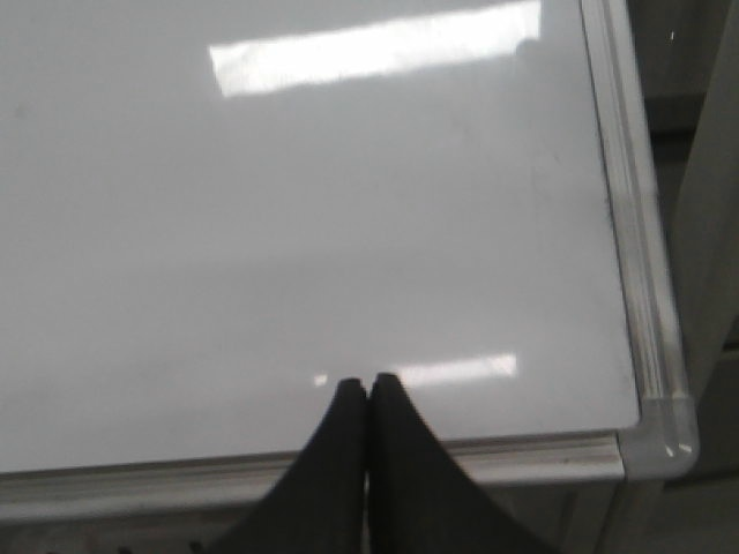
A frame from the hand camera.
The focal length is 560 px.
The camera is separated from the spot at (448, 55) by 25 centimetres.
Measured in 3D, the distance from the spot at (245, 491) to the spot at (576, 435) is 13 centimetres.
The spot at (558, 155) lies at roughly 24 centimetres from the camera.
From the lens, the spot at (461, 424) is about 22 centimetres away.
